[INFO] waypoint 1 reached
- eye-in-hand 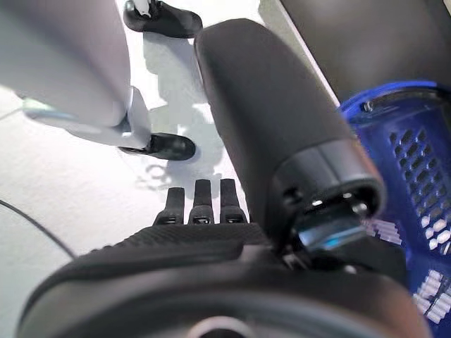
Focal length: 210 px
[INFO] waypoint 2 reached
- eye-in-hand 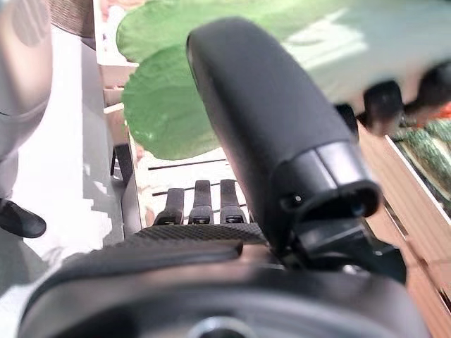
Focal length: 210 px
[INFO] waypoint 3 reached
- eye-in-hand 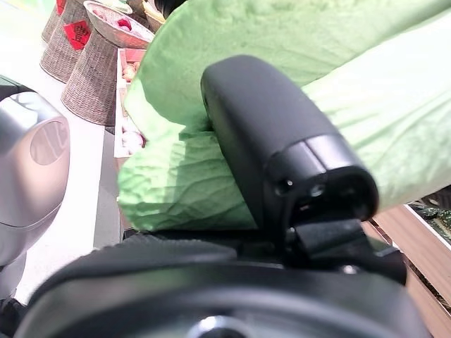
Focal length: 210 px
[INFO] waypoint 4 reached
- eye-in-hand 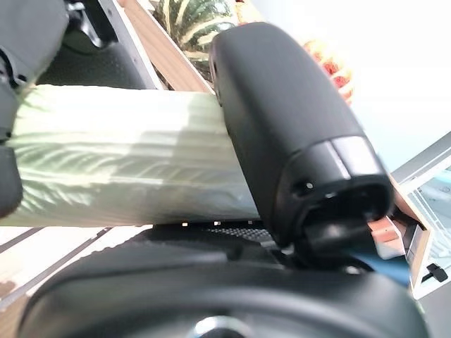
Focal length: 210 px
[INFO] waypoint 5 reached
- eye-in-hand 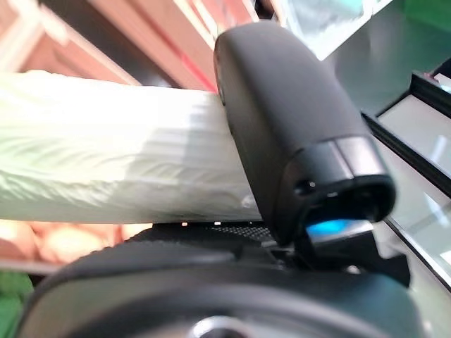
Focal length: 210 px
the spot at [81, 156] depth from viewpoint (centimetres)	9
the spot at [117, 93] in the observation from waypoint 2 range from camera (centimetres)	54
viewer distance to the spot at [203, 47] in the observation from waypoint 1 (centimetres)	8
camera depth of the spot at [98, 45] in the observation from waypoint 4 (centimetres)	14
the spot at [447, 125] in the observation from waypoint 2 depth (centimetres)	33
